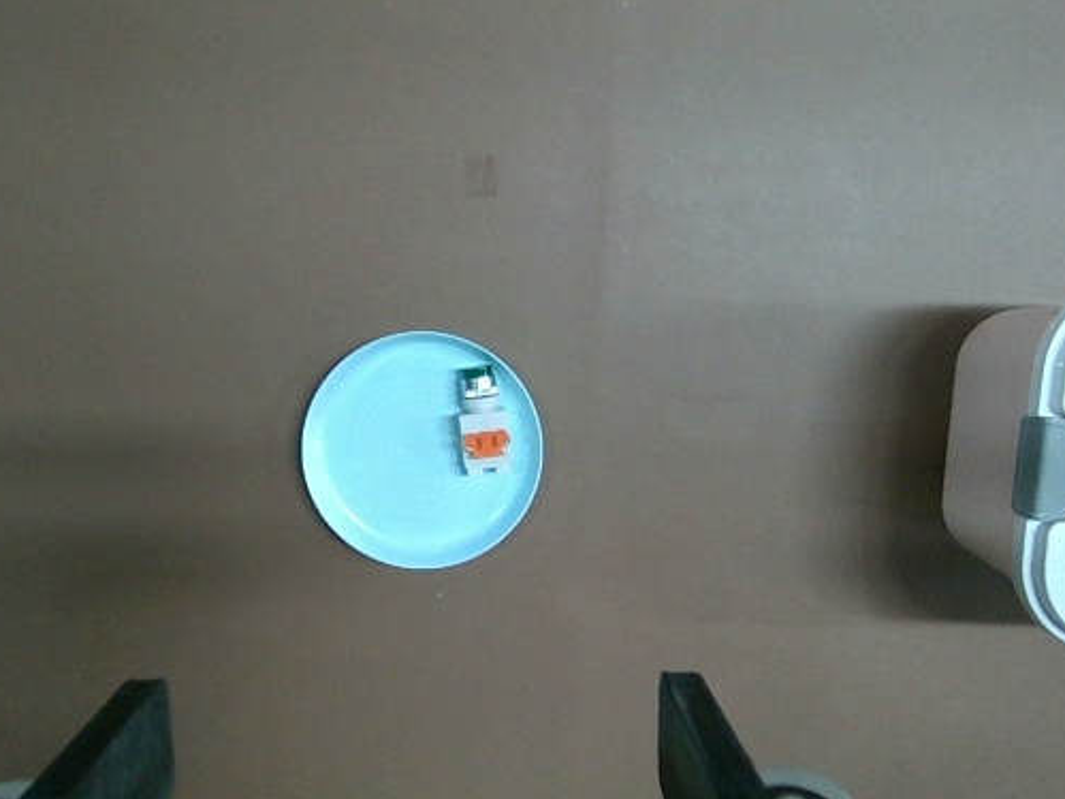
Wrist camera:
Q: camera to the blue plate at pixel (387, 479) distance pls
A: About 647 millimeters.
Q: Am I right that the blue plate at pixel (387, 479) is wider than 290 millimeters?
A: No.
